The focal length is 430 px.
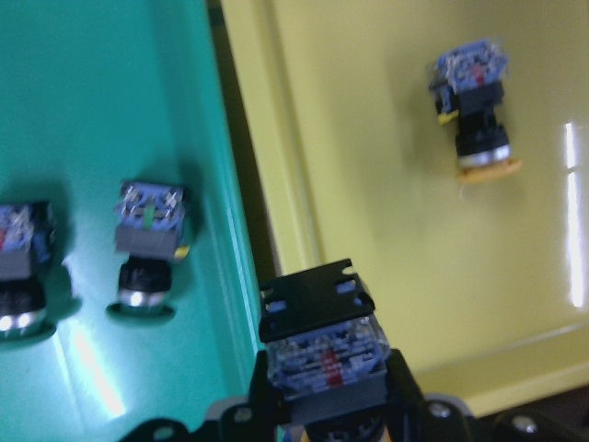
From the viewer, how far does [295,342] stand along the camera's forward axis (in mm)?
139

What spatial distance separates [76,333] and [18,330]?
0.04 meters

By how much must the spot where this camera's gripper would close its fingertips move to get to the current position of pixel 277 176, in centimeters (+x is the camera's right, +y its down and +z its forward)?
(-2.2, -8.2, 7.3)

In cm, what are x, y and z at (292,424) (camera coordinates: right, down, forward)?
(-0.1, 6.3, 13.3)

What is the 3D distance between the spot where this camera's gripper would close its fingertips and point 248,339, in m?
0.10

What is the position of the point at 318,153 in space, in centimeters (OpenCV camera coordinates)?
(1.4, -4.2, 26.4)

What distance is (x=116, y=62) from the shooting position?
0.24m

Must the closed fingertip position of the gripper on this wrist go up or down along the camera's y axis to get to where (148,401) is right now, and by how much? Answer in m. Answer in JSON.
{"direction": "down", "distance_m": 0.059}

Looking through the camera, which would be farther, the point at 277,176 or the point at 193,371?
the point at 193,371

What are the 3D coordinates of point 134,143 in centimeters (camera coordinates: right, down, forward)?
(-9.4, -4.6, 25.0)

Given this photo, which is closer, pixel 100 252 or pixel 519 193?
pixel 100 252

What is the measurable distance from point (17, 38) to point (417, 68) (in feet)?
0.76

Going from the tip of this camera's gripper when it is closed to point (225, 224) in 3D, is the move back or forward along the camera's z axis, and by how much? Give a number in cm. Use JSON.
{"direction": "forward", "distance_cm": 8.5}

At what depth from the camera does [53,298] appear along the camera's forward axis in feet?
0.85

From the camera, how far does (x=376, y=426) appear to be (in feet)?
0.46

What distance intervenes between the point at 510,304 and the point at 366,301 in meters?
0.19

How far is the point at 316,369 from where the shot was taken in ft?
0.44

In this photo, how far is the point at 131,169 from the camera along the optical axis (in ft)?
0.83

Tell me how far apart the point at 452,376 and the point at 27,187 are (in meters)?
0.29

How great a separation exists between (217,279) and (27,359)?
5.01 inches

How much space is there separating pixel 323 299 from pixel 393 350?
0.109ft

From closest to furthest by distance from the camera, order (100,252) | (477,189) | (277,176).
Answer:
1. (277,176)
2. (100,252)
3. (477,189)

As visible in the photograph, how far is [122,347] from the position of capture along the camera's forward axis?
0.883 feet

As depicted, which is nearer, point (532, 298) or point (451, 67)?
point (451, 67)

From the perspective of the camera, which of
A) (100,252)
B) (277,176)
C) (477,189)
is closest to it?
(277,176)

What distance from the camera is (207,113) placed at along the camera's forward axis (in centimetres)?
22.9

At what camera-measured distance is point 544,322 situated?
0.30 meters
